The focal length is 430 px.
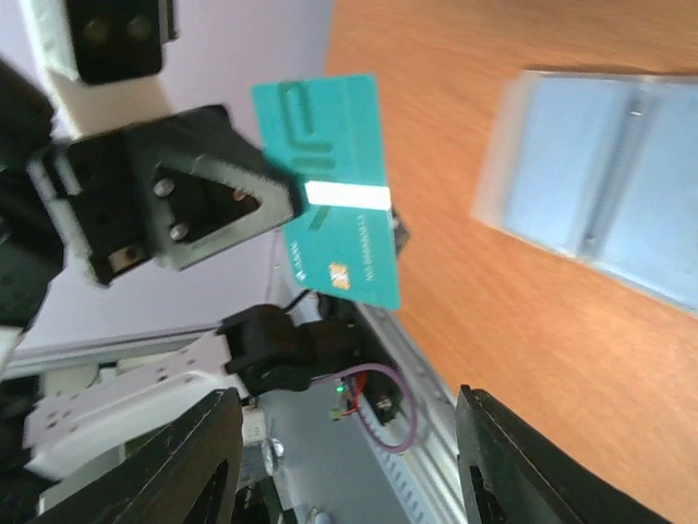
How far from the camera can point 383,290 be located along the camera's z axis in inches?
6.24

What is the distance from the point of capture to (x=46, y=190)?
0.587 ft

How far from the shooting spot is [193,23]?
52.6 centimetres

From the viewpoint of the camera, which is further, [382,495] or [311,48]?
[311,48]

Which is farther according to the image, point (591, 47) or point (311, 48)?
point (311, 48)

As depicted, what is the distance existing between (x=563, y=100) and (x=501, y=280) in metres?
0.126

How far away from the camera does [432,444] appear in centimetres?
39.7

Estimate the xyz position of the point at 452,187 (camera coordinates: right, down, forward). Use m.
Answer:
(0.087, -0.059, 0.352)

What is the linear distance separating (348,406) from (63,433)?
27.8 centimetres

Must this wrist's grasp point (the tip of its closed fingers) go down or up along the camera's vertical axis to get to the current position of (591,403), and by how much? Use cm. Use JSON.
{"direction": "down", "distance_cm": 5.3}

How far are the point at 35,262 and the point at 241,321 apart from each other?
0.745 ft

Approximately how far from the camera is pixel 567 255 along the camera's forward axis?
10.07 inches

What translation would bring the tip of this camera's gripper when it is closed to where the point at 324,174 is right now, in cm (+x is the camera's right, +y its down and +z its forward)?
(-0.8, -6.4, 5.9)

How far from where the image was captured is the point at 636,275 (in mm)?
217

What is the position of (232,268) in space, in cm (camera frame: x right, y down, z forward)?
(-20.3, 1.6, 77.3)

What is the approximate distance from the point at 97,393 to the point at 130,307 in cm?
35.3

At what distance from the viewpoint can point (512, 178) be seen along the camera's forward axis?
0.291 metres

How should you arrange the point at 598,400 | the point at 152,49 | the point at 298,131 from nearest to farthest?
the point at 298,131
the point at 152,49
the point at 598,400

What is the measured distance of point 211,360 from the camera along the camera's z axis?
423 millimetres

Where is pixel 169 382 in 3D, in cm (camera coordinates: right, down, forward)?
(-17.0, 11.9, 41.0)

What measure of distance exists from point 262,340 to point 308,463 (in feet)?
1.202

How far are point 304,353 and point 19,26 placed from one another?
467 mm

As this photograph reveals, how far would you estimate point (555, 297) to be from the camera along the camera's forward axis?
0.893ft

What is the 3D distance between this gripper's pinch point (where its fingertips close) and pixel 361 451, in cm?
47.5

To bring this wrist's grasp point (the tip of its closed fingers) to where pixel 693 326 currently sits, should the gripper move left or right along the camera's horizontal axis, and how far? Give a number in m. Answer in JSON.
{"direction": "right", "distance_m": 0.168}

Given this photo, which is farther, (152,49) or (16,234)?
(16,234)

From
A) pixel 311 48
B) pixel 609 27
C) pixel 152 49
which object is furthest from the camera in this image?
pixel 311 48
